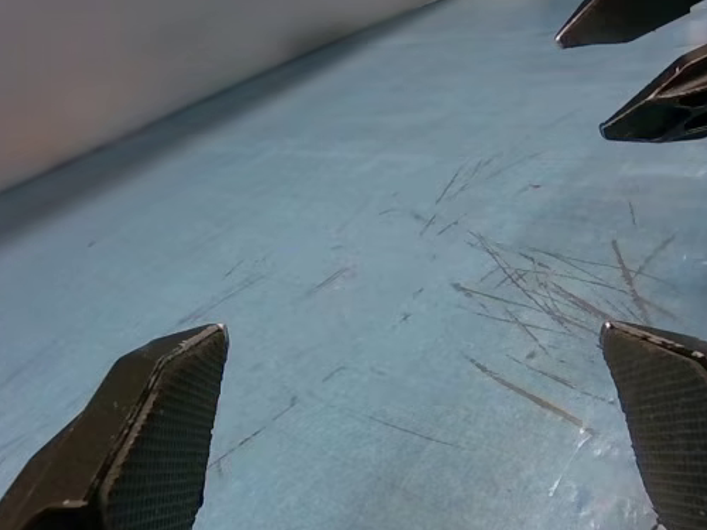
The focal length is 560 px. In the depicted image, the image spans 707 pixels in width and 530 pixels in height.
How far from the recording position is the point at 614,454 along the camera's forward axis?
0.466 feet

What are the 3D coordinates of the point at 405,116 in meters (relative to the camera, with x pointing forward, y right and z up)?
(0.431, 0.040, 0.113)

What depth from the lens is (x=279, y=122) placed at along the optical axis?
0.513 metres

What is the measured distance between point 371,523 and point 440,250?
0.441 ft

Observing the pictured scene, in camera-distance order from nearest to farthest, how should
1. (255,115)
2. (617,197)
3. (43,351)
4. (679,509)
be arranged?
(679,509) → (617,197) → (43,351) → (255,115)

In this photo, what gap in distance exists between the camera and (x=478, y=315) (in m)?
0.205

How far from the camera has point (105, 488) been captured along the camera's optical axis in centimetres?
6.2

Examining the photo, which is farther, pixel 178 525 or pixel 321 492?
pixel 321 492

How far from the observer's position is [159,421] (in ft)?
0.243

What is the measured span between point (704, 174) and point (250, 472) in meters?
0.228

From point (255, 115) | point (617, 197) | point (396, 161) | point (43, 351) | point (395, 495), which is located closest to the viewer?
point (395, 495)

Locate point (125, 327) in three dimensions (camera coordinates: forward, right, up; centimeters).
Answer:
(27.1, -11.1, -3.1)

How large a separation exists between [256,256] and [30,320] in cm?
13.0

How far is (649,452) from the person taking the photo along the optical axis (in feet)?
0.289

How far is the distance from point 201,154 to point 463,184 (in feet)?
0.893

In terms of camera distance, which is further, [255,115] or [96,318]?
[255,115]

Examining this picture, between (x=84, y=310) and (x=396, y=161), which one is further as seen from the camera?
(x=396, y=161)

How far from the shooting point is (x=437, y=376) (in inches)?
7.25

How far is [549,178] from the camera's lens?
0.281 meters

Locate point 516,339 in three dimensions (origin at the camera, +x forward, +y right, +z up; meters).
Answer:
(0.189, 0.056, -0.026)

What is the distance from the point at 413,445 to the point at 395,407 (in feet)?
0.057

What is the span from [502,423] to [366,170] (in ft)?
0.748

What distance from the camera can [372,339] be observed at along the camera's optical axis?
21.1cm
